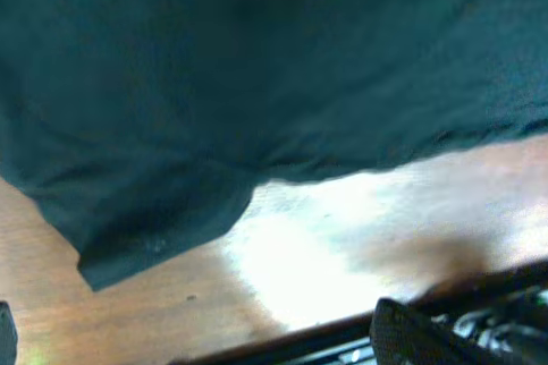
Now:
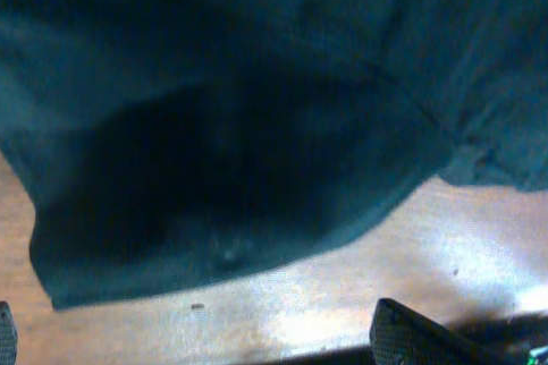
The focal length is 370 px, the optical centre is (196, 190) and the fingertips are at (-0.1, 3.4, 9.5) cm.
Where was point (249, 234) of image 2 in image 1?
[161, 236]
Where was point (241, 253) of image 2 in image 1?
[161, 247]
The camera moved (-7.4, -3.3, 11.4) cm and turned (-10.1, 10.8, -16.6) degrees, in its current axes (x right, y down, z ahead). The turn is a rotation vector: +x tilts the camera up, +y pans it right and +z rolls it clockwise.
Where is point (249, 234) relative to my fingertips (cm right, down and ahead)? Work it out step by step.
Match in image 1: (161, 236)
Lens distortion: small
Without the rotation = (161, 236) rotated by (10.1, -10.8, 16.6) degrees = (87, 149)
Disparity in x = 87 - 249 = -162 px
Pixels from centre = 87 - 196 = -109 px
Depth = (focal length * move right - pixels from centre * move ahead) / disparity = (370 * (-7.4) - (-109) * 11.4) / (-162) = (-2738 - (-1242.6)) / (-162) = -1495.4 / (-162) = 9.2 cm
Right of the camera = (x - centre x) * depth / focal length = (249 - 196) * 9.2 / 370 = 1.3 cm
Down from the camera = (y - centre y) * depth / focal length = (234 - 190) * 9.2 / 370 = 1.1 cm
From the fingertips = (right, down, depth) - fingertips = (1.3, 1.1, 9.2) - (-0.1, 3.4, 9.5) = (1.4, -2.3, -0.3) cm
Between the fingers? no
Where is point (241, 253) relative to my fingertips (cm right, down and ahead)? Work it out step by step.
Match in image 1: (161, 247)
Lens distortion: small
Without the rotation = (161, 247) rotated by (10.1, -10.8, 16.6) degrees = (84, 160)
Disparity in x = 84 - 241 = -157 px
Pixels from centre = 84 - 196 = -112 px
Depth = (focal length * move right - pixels from centre * move ahead) / disparity = (370 * (-7.4) - (-112) * 11.4) / (-157) = (-2738 - (-1276.8)) / (-157) = -1461.2 / (-157) = 9.3 cm
Right of the camera = (x - centre x) * depth / focal length = (241 - 196) * 9.3 / 370 = 1.1 cm
Down from the camera = (y - centre y) * depth / focal length = (253 - 190) * 9.3 / 370 = 1.6 cm
From the fingertips = (right, down, depth) - fingertips = (1.1, 1.6, 9.3) - (-0.1, 3.4, 9.5) = (1.2, -1.8, -0.2) cm
Between the fingers? maybe
